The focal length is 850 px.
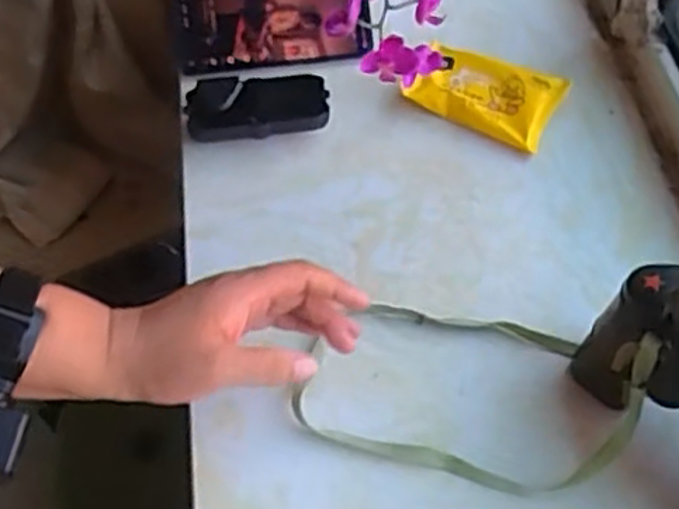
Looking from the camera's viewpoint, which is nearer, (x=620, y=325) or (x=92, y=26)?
(x=620, y=325)

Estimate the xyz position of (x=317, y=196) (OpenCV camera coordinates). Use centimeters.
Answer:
(-1.7, -4.4, 64.0)

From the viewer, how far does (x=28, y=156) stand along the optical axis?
1.203 meters

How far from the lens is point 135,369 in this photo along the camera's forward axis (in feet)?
1.443

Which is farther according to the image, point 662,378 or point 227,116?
point 227,116

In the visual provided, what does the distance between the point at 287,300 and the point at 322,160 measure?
0.660 feet

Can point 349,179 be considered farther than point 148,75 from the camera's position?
No

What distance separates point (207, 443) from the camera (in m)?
0.524

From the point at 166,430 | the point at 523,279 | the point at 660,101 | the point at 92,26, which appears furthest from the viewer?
the point at 166,430

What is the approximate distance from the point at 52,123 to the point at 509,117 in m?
0.744

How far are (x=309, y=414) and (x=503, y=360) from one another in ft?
0.428

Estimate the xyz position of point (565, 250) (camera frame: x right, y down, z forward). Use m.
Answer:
(0.163, -0.003, 0.607)

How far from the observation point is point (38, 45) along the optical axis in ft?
3.546

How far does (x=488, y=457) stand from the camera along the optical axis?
0.507m

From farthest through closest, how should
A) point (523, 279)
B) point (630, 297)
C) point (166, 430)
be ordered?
point (166, 430) → point (523, 279) → point (630, 297)

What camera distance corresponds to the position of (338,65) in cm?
71.1

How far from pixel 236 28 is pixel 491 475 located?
1.400 ft

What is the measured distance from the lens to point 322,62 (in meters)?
0.717

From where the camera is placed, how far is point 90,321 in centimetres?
44.8

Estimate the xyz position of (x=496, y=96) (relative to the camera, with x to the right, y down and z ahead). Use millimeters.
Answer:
(126, -126, 676)

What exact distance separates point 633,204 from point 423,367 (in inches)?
8.46

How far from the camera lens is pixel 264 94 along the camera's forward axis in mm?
681

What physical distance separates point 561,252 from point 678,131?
0.452 feet
